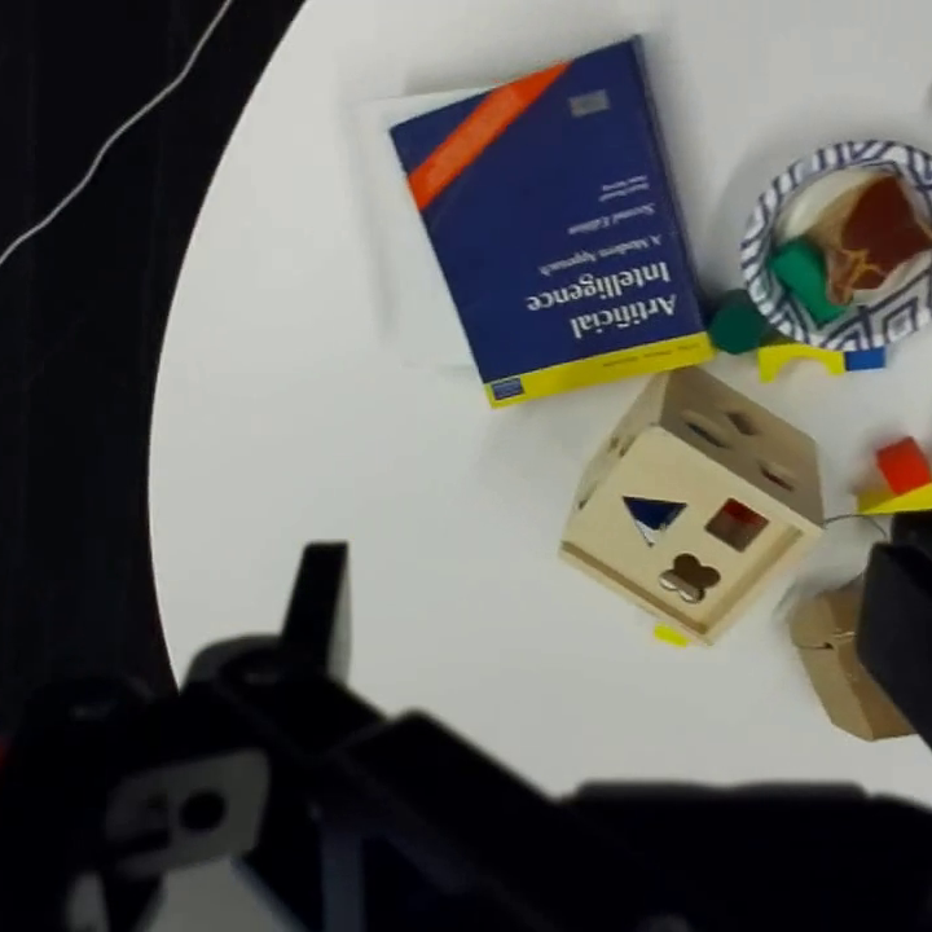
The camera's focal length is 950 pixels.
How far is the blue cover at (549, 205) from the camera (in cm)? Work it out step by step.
True size ≈ 21.7 cm
Opposite edges: (526, 109), (591, 382)
Apparent size = √((591 − 526)² + (382 − 109)²) = 281 px
Distance = focal length × true size / apparent size = 950 × 21.7 / 281 = 73.4 cm
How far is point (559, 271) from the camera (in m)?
0.735
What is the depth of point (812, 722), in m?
0.924
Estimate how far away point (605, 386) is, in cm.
82.1
